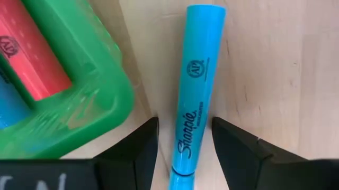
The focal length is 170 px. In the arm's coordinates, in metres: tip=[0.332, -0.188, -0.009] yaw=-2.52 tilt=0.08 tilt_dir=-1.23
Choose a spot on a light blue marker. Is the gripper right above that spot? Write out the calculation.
Light blue marker: pixel (195, 100)
Going straight down, the gripper lands at: (186, 126)
Error right in the image ≈ 0.002 m
Error up in the image ≈ 0.023 m
Image right, in the arm's axes = (cos(yaw), sin(yaw)) = (cos(-2.52), sin(-2.52)) = (-0.813, -0.582)
Image up, in the arm's axes = (-sin(yaw), cos(yaw)) = (0.582, -0.813)
Move = error right * image right + error up * image up = 0.002 * (-0.813, -0.582) + 0.023 * (0.582, -0.813) = (0.012, -0.020) m
Goal = tip + move = (0.332, -0.188) + (0.012, -0.020) = (0.344, -0.208) m
Distance to move = sqrt(0.012^2 + (-0.020)^2) = 0.023 m
Lined up (within 0.02 m)? 0.023 >= 0.02, so no
